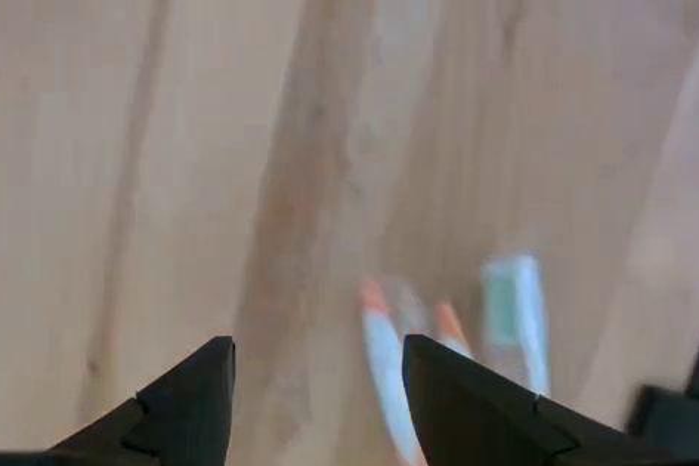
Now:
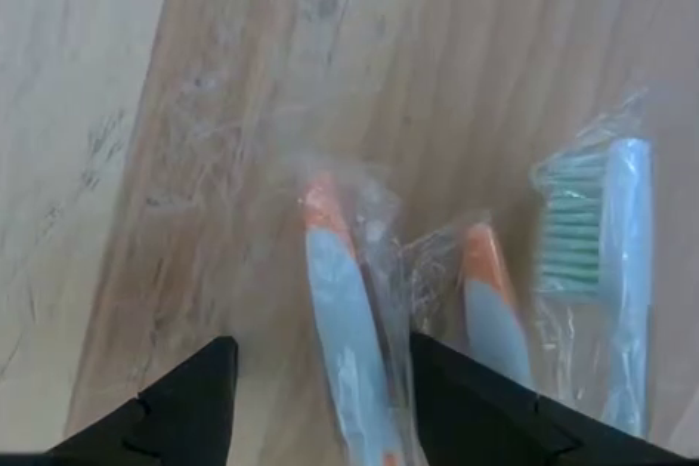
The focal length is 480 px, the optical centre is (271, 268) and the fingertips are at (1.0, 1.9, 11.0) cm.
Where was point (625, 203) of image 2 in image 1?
[526, 310]
